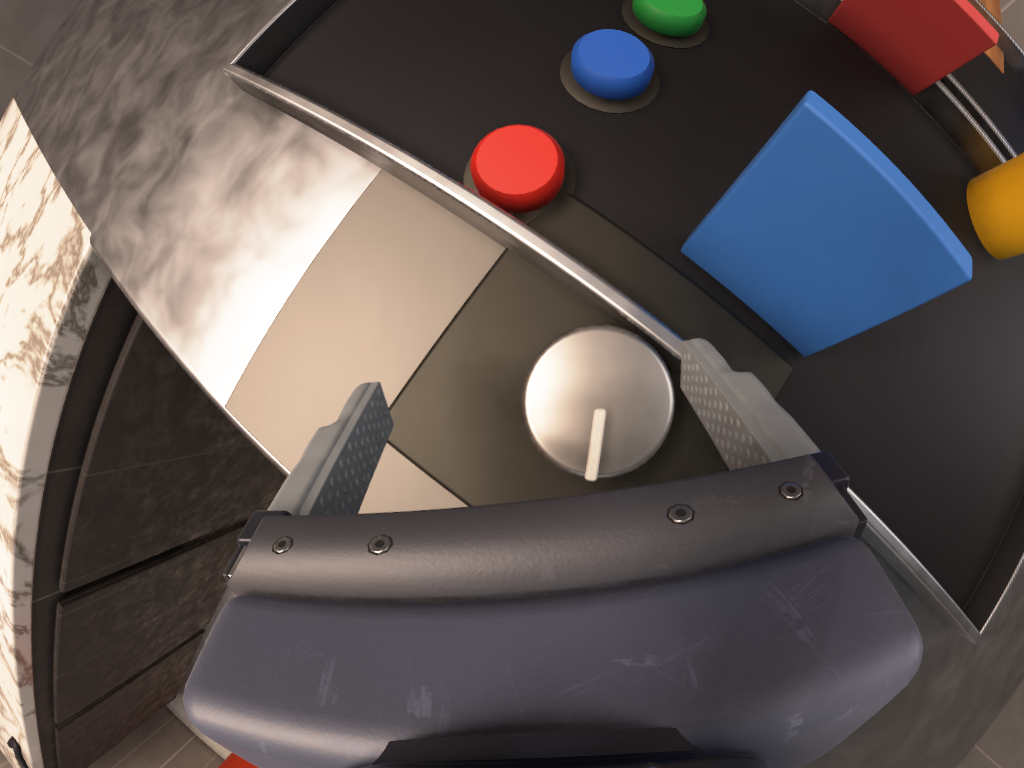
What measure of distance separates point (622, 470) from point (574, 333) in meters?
0.07

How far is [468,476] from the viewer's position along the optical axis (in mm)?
245

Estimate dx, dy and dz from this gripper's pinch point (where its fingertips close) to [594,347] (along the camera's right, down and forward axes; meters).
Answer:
(0.032, -0.018, 0.049)

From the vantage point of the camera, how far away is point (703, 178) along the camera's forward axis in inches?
9.35

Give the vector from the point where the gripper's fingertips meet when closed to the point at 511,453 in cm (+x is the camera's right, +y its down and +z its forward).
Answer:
(-0.8, 3.8, 8.0)

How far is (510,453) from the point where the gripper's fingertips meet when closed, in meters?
0.09

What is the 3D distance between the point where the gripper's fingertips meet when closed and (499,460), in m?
0.09

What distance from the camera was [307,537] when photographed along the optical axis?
0.246 ft

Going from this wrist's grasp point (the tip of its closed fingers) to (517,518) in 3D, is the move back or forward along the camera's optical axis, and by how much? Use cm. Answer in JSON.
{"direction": "back", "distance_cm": 9.0}

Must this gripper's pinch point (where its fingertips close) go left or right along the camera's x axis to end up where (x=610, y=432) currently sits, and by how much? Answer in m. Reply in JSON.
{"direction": "right", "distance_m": 0.040}

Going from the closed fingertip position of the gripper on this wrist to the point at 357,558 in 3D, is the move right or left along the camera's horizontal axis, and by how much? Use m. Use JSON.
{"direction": "left", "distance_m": 0.033}

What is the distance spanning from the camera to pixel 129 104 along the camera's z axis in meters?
0.29

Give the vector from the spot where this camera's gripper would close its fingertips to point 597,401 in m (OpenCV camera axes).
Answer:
(0.033, 0.008, 0.049)

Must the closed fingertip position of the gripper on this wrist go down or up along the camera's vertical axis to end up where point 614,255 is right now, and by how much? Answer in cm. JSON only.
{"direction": "up", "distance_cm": 7.2}

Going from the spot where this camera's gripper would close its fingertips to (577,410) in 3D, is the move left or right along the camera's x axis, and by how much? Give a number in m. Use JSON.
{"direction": "right", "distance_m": 0.024}

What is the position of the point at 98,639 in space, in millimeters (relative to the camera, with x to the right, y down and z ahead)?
(-878, 543, 556)

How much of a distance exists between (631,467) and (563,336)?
72 millimetres

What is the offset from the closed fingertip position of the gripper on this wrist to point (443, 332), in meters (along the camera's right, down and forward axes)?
(-0.045, -0.029, 0.084)

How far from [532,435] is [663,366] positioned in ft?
0.24

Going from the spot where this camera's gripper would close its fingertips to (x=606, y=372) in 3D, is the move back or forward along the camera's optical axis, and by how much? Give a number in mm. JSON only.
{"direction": "forward", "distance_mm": 48}
